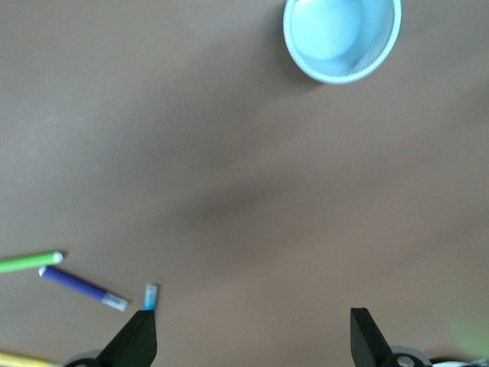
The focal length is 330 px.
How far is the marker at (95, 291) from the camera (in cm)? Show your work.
True size ≈ 13.4 cm
Endpoints: (40, 268), (126, 305)
Size in pixels = √((126 − 40)² + (305 − 268)²) = 94 px
Distance = focal length × true size / size in pixels = 330 × 13.4 / 94 = 47.0 cm
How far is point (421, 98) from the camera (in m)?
0.371
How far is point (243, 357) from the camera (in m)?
0.584
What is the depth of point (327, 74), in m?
0.274
